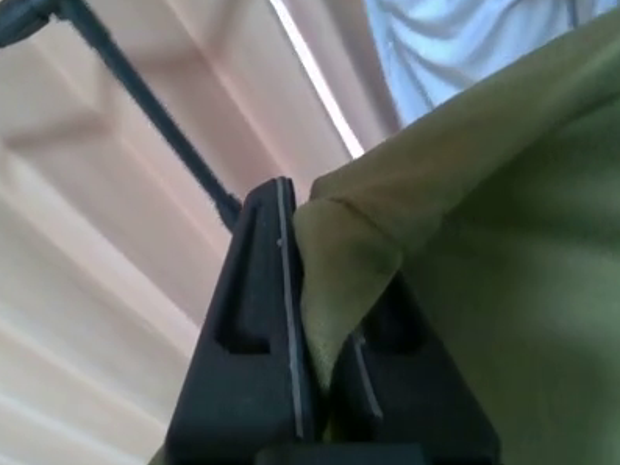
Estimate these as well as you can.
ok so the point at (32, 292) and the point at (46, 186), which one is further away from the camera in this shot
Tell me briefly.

I think the point at (32, 292).

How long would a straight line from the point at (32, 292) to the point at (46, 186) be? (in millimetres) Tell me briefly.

They're about 252 millimeters apart.

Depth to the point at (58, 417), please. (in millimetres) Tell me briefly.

Around 1074 millimeters.

